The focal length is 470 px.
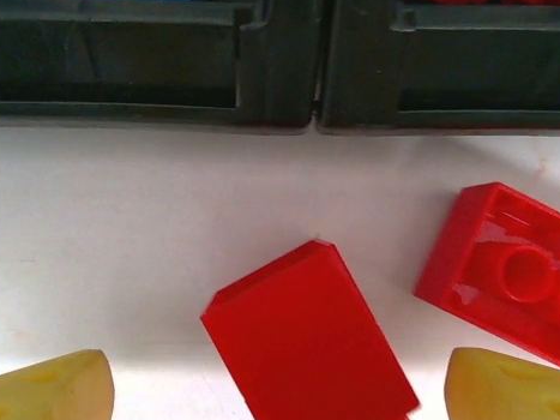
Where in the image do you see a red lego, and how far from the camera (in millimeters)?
[306, 349], 97 millimeters

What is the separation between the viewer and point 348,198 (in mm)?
129

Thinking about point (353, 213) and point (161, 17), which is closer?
point (161, 17)

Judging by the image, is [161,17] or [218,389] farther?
[218,389]

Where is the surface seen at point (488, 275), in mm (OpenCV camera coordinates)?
(47, 15, 108)

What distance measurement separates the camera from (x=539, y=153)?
13.2 centimetres

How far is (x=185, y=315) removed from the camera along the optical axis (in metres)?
0.127

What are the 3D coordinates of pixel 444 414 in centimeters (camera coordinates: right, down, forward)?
(4.4, 5.5, 12.9)

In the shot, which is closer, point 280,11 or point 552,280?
point 280,11

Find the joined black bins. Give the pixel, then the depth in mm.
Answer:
(66, 55), 90 mm

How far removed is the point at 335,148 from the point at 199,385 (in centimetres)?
7.4

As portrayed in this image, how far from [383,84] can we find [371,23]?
13 millimetres

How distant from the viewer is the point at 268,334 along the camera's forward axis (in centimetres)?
9.6

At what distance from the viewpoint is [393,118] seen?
97 millimetres

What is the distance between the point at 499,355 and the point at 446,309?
0.021m

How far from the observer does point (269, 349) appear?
0.096 meters

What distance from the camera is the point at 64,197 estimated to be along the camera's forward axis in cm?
12.6

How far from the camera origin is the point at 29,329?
12.5 centimetres

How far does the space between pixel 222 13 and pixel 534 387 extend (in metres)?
0.081
